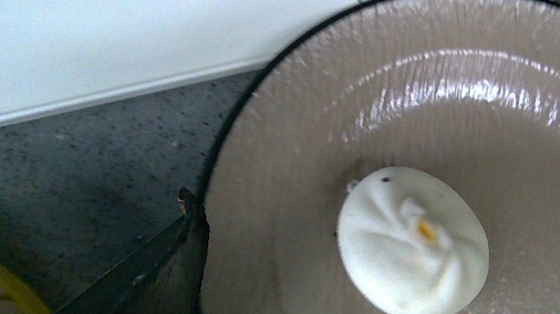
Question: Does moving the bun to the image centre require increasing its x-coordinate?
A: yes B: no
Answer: B

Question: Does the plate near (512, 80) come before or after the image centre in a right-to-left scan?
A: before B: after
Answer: A

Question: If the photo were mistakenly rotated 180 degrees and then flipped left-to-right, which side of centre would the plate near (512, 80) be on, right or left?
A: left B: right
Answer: B

